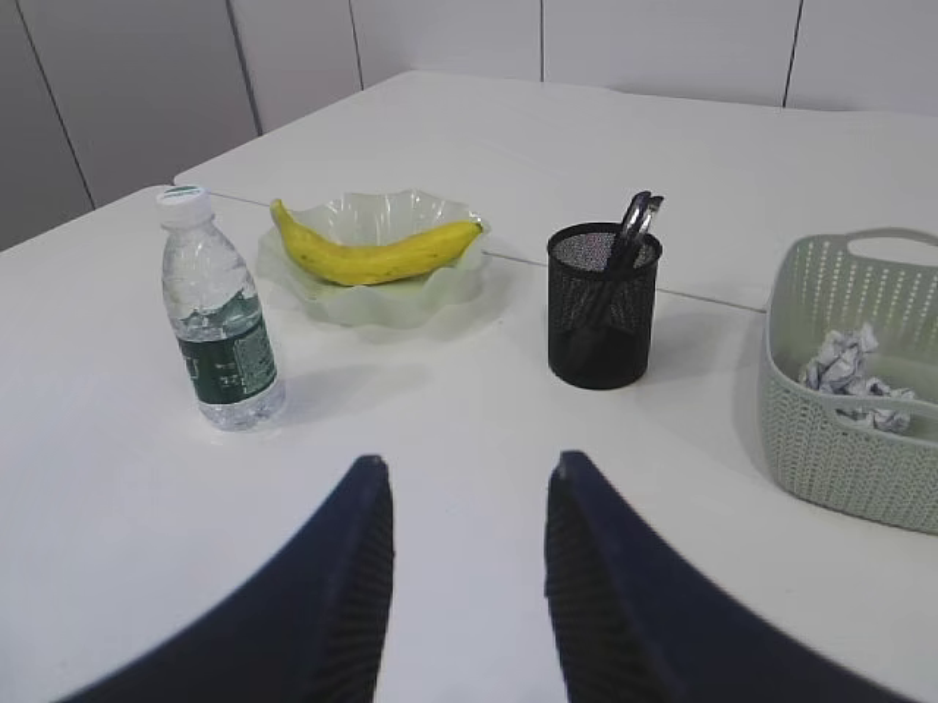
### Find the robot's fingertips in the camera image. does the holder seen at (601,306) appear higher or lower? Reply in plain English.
In the camera image, the holder seen at (601,306) appears higher than the robot's fingertips.

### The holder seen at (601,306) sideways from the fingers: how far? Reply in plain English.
Close to 10.4 cm to the right.

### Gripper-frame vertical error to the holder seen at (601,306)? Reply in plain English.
Move 12.6 cm down.

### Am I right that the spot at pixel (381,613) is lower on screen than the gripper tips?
Yes.

